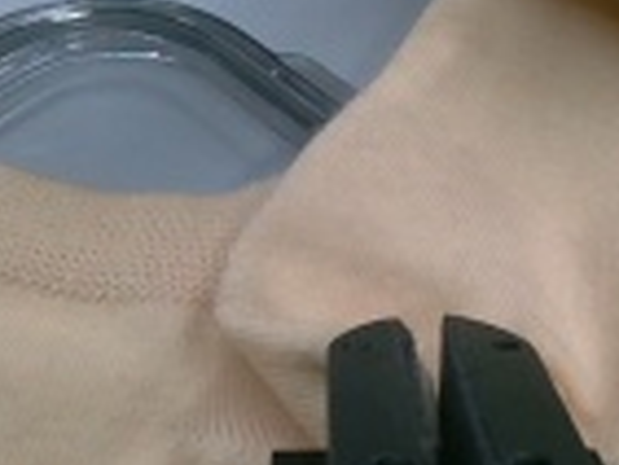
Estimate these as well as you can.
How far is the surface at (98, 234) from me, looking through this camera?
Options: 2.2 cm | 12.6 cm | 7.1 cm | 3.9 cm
12.6 cm
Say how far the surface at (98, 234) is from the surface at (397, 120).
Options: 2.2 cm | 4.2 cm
4.2 cm
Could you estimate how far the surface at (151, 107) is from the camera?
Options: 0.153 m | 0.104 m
0.153 m
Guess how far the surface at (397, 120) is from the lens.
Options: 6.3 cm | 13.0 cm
13.0 cm
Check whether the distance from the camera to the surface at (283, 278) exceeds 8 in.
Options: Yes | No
No
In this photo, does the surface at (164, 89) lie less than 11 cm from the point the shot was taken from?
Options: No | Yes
No
